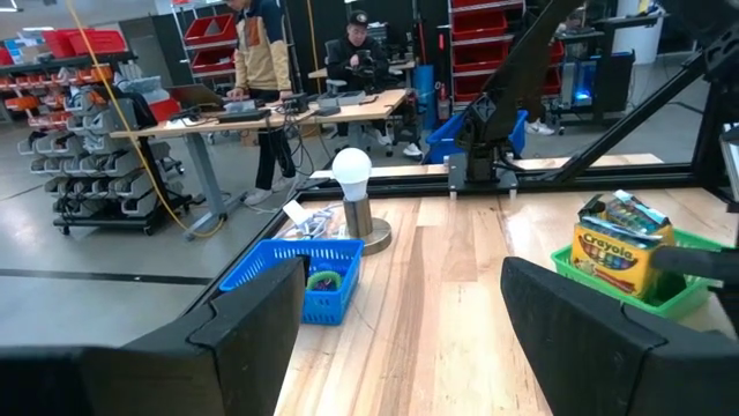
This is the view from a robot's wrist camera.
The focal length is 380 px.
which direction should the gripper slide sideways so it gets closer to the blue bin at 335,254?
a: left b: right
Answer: a: left
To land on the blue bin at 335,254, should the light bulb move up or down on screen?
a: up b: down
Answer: b: down
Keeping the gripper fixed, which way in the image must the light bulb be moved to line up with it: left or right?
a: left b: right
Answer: b: right
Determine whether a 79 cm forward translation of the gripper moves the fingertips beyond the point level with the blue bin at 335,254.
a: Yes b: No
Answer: a: Yes
